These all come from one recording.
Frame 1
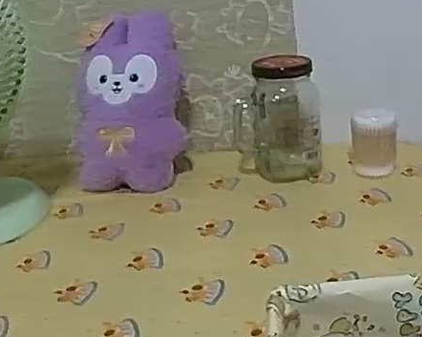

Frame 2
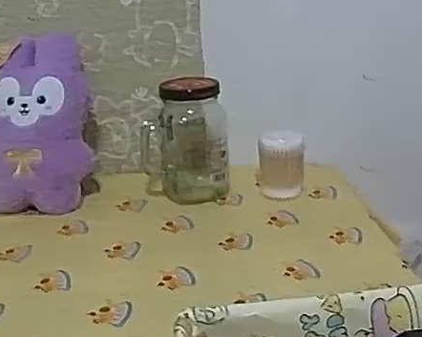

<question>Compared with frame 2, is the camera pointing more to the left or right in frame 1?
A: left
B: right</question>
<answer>A</answer>
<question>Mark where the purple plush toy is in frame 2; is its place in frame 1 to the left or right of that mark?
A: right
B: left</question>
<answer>A</answer>
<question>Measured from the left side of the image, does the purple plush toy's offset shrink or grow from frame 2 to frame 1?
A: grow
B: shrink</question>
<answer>A</answer>
